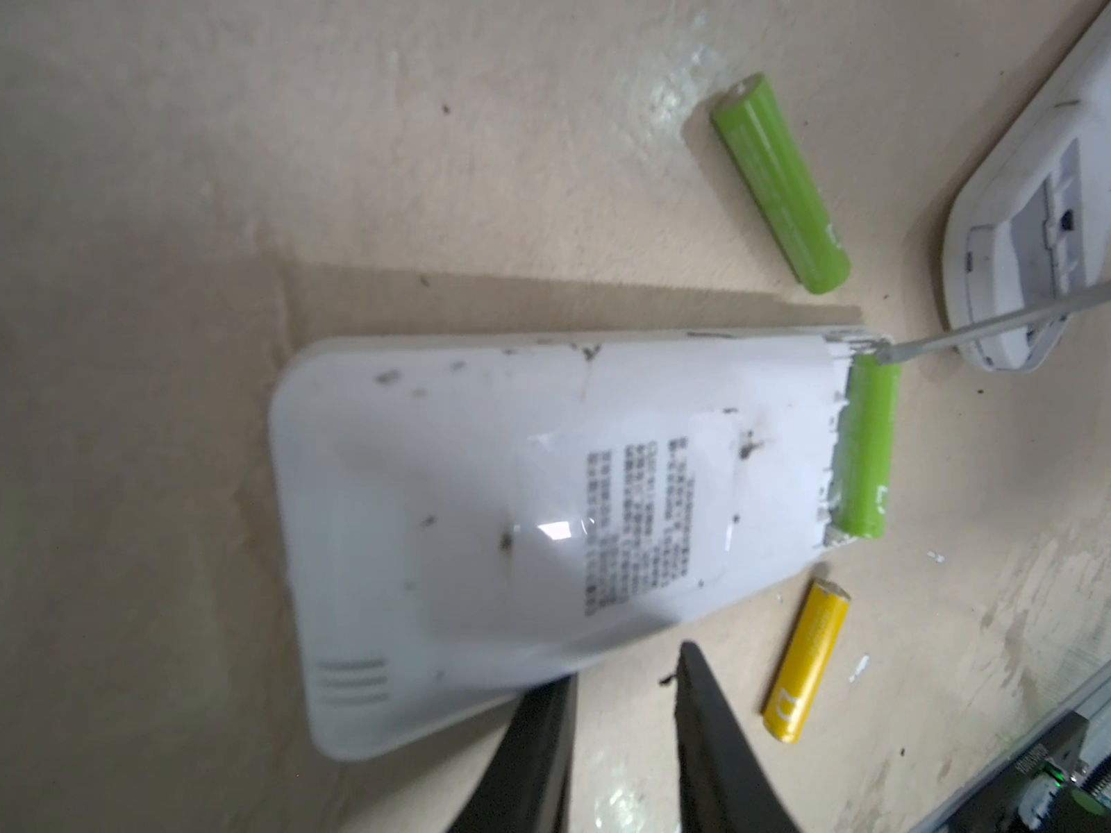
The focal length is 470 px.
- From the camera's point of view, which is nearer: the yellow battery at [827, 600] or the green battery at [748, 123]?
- The green battery is closer to the camera.
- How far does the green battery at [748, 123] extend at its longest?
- Roughly 4.3 cm.
